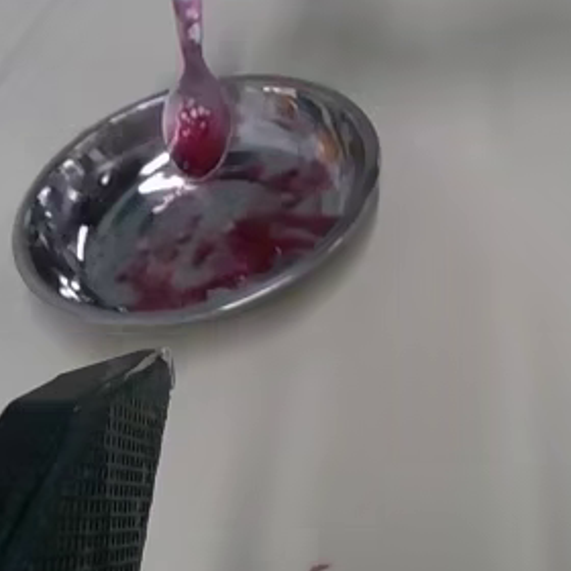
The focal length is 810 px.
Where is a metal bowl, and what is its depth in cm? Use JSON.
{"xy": [123, 239], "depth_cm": 31.9}
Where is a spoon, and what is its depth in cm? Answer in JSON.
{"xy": [194, 115], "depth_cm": 32.9}
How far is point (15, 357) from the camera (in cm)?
29.5
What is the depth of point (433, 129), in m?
0.344
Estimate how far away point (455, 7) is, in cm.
40.9
